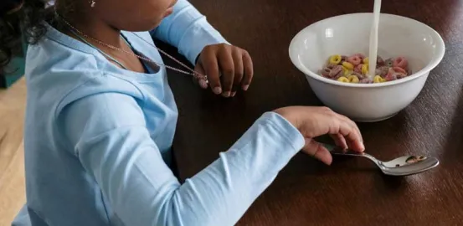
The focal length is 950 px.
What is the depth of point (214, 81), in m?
1.105
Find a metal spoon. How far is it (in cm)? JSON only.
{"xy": [395, 163], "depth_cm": 94.7}
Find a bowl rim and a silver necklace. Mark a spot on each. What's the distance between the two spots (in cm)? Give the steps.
Bowl rim: pixel (373, 84), depth ≈ 96.6 cm
Silver necklace: pixel (133, 53), depth ≈ 110.9 cm
Offset across the image ≈ 26.2 cm
Depth offset = 110.9 - 96.6 = 14.3 cm
Total distance = sqrt(offset across the image^2 + depth offset^2) = sqrt(26.2^2 + 14.3^2) = 29.8 cm
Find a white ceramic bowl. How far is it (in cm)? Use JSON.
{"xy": [357, 42], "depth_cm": 110.5}
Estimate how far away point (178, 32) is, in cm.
121.4
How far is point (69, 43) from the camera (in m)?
0.987
